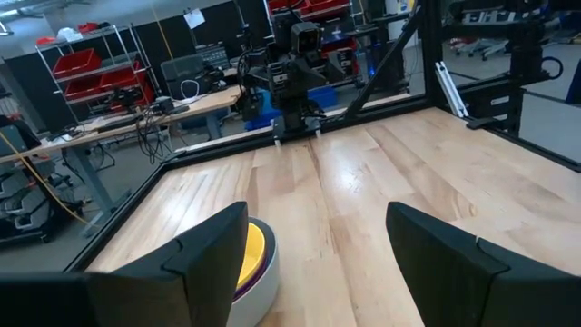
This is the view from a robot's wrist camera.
side shift to align with the yellow bowl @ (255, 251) = left: 0.048 m
gripper-frame vertical shift to the yellow bowl = down: 0.127 m
end effector approach offset of the yellow bowl = 0.153 m
